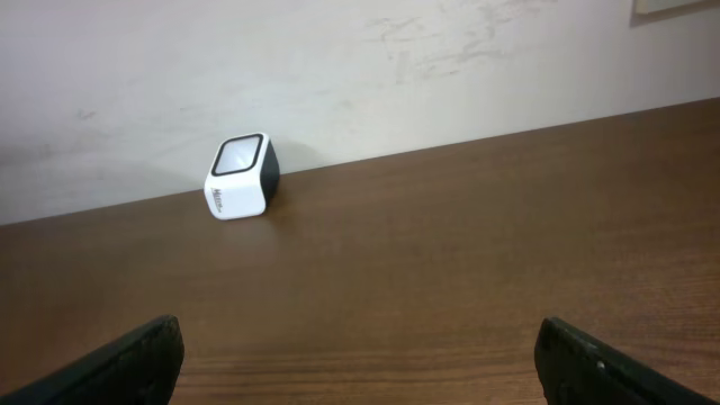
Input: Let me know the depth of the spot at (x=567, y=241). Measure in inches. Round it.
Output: 14 inches
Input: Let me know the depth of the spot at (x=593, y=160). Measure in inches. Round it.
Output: 19 inches
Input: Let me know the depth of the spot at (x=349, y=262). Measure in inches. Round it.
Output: 16 inches
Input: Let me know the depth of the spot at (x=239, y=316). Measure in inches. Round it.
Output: 14 inches
